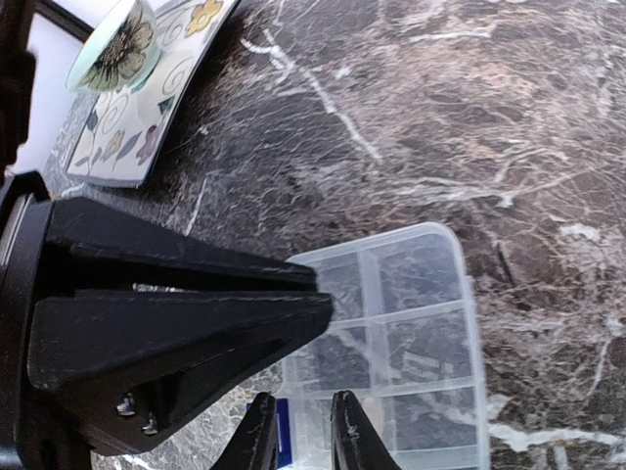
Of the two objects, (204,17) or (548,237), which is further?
(204,17)

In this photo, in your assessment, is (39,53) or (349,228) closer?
(349,228)

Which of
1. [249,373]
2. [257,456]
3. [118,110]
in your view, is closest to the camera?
[257,456]

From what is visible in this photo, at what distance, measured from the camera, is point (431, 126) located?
0.131 m

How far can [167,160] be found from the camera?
0.738 feet

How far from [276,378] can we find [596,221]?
0.140m

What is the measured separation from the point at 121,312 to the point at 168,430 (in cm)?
5.0

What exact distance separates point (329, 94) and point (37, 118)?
598 mm

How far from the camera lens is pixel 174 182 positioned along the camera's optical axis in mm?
211

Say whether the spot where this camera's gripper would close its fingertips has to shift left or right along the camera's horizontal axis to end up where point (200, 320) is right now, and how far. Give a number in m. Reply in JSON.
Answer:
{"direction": "left", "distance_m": 0.023}

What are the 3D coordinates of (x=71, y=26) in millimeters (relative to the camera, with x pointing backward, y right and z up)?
(-460, -457, 411)

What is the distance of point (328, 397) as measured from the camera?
12.0 cm

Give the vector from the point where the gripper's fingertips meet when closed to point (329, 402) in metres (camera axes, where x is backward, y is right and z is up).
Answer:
(-0.025, 0.009, -0.013)

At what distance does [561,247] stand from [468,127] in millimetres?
61

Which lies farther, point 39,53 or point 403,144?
point 39,53

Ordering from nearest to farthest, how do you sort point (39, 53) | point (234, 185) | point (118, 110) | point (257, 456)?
1. point (257, 456)
2. point (234, 185)
3. point (118, 110)
4. point (39, 53)

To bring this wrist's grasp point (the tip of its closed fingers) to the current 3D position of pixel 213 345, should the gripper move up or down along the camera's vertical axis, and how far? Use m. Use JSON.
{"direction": "up", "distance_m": 0.027}

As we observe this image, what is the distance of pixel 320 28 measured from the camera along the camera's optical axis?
0.609 ft

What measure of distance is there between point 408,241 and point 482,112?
0.064 meters

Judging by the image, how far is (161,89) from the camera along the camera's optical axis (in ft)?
0.814

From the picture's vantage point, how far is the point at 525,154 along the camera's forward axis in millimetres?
107

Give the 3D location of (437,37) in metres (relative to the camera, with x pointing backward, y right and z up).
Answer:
(-0.141, 0.068, 0.100)

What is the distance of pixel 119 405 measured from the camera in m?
0.063

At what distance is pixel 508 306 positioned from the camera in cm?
9.8

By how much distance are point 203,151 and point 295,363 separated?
0.142m

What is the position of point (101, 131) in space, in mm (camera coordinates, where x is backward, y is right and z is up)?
(-300, -215, 110)

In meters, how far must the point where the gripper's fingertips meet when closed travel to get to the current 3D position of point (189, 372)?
0.037
